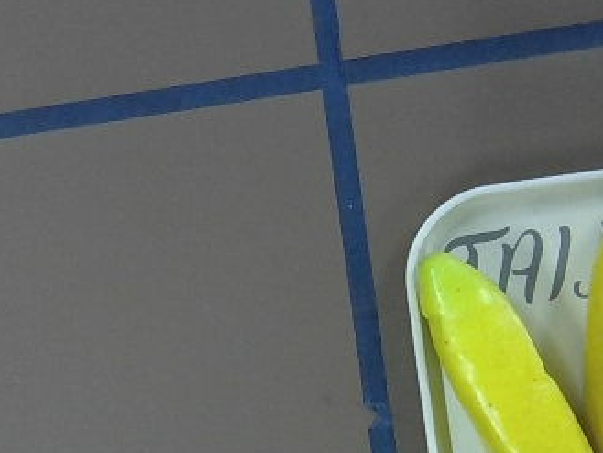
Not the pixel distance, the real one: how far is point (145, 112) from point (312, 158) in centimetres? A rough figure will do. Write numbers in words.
seven centimetres
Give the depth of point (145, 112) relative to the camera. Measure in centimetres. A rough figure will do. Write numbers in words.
thirty-four centimetres
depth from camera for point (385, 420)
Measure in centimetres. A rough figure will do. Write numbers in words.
thirty-four centimetres
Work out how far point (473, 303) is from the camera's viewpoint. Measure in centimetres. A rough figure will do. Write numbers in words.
thirty-two centimetres
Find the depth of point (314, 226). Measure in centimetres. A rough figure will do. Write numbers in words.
thirty-four centimetres
